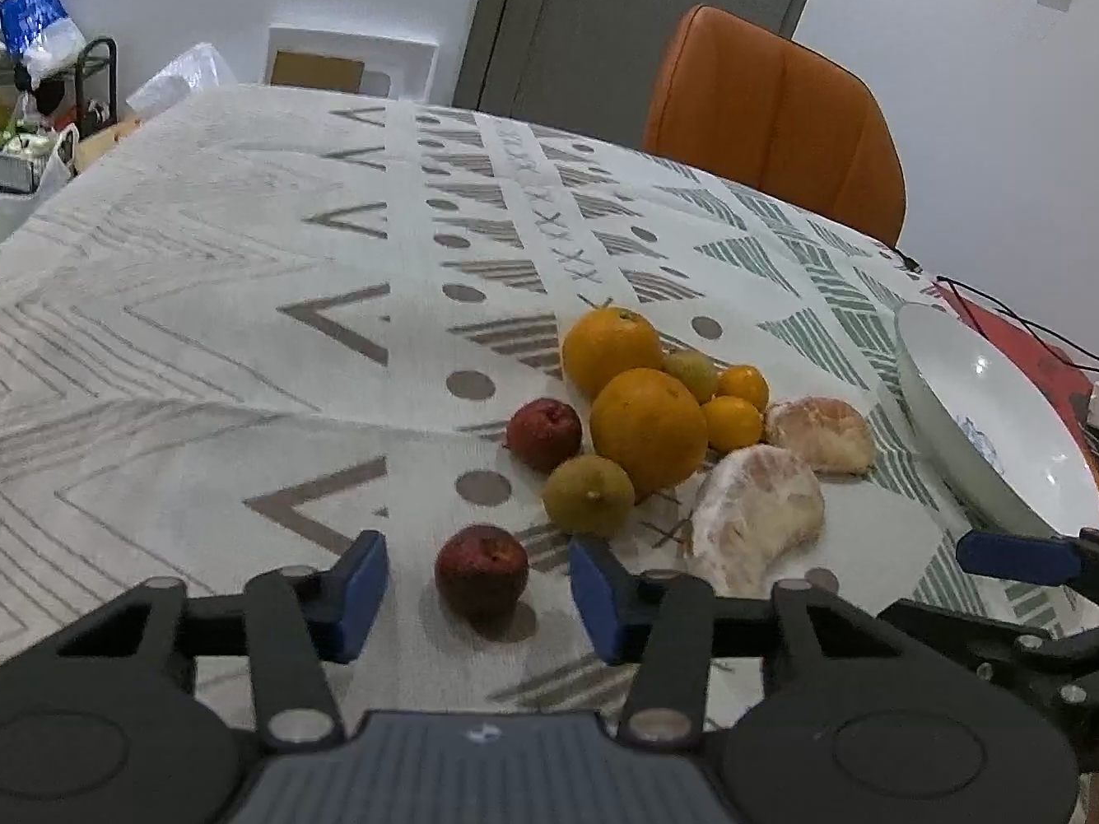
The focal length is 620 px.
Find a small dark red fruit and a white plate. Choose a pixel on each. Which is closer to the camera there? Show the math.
Small dark red fruit: at (545, 432), depth ≈ 20.2 cm
White plate: at (989, 428), depth ≈ 32.3 cm
Comparison: 20.2 < 32.3
Closer to the camera: small dark red fruit
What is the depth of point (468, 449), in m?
0.210
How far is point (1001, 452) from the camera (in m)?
0.307
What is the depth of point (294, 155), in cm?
34.3
